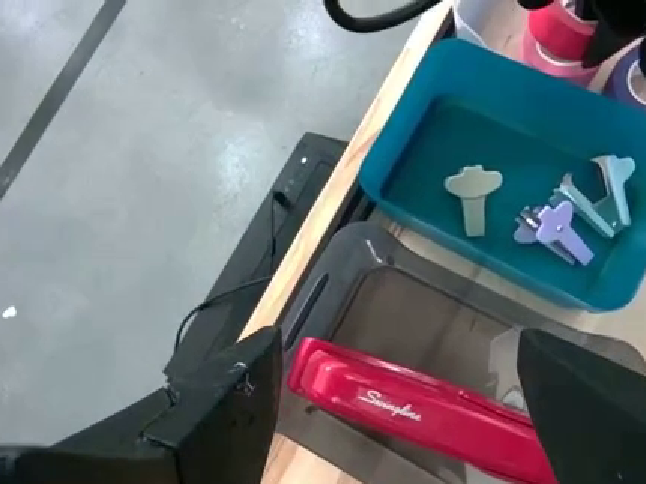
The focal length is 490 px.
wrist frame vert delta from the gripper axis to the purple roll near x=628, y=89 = 2.5 inches up
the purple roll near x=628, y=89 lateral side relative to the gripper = right
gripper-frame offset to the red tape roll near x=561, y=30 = 4.8 inches right, 3.9 inches up and 10.1 inches forward
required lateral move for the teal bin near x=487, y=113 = right
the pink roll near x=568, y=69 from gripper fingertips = 12.4 inches
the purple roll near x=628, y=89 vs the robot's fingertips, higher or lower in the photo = higher
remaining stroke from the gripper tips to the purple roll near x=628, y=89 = 10.6 inches
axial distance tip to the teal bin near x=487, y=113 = 11.8 inches
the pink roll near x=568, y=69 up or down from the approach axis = up
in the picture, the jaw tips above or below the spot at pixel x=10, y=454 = above
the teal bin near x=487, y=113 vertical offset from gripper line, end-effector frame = 1.8 inches up
